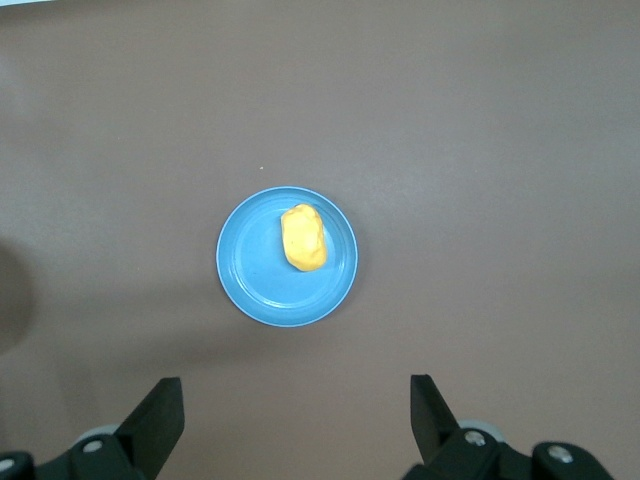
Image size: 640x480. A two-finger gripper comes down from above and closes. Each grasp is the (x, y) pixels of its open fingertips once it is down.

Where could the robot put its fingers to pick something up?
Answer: [[276, 241], [330, 232]]

